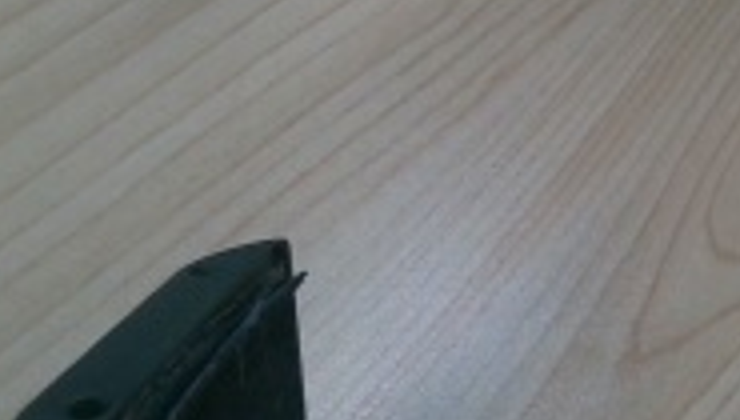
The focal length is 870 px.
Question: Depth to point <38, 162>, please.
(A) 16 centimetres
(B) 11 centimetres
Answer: A

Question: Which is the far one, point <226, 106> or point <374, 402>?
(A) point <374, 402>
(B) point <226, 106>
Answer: B

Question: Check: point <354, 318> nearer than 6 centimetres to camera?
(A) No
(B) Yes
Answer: A

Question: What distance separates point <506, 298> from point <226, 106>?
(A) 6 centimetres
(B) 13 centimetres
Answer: A

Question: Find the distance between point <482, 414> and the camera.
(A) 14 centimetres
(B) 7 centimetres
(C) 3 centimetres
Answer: A

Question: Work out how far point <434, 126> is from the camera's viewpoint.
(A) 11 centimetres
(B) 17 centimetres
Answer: B

